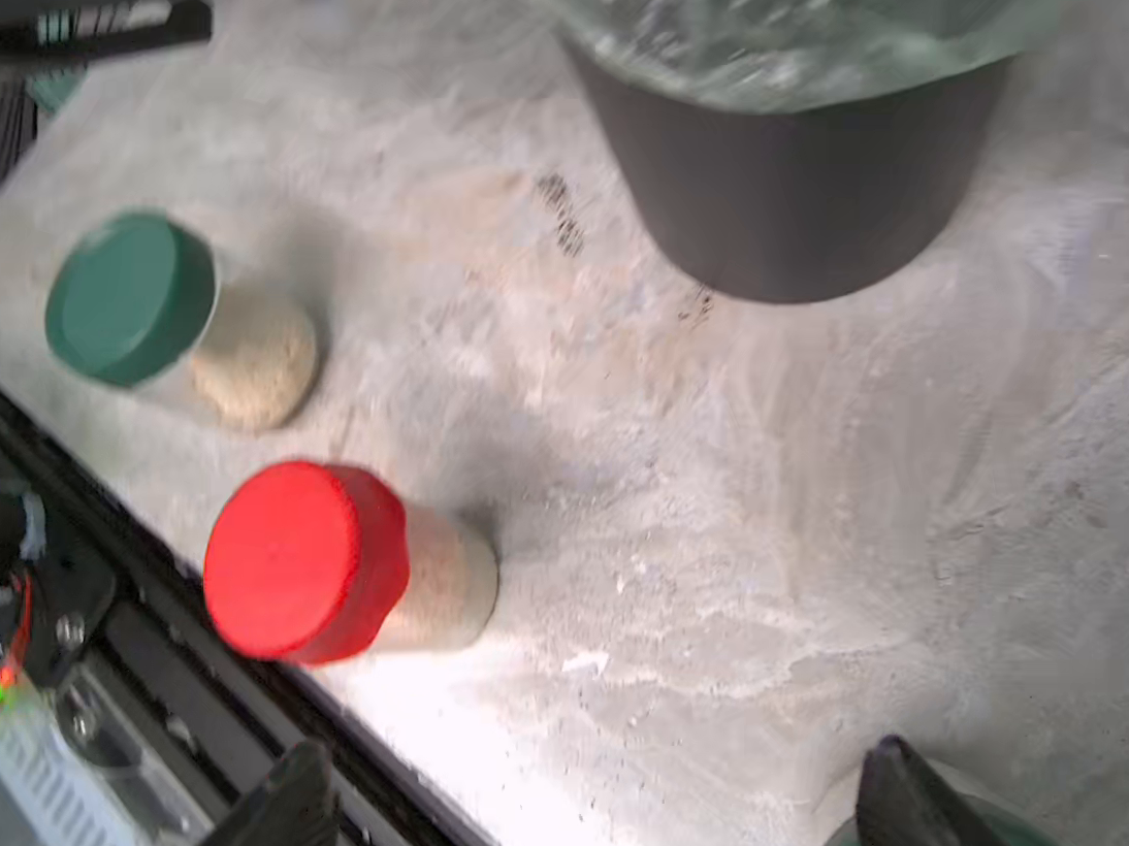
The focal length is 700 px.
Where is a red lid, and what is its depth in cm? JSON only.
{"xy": [304, 552], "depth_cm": 24.9}
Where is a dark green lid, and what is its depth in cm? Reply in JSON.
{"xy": [132, 294], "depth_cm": 32.5}
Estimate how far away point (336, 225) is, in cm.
45.6
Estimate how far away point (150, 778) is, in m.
0.36
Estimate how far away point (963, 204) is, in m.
0.35
